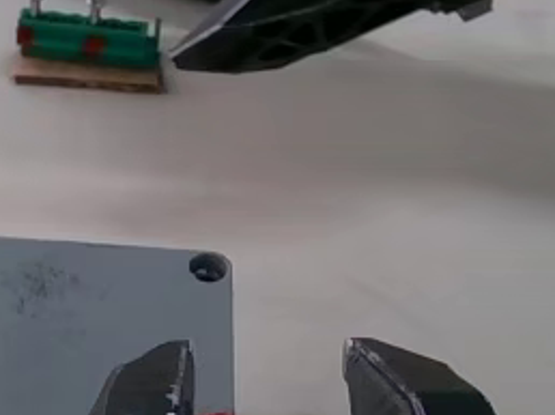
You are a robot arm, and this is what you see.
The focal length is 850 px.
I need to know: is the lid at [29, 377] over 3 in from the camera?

Yes

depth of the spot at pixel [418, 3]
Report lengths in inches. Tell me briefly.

Approximately 9.3 in.

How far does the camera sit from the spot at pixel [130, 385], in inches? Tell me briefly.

About 3.1 in.

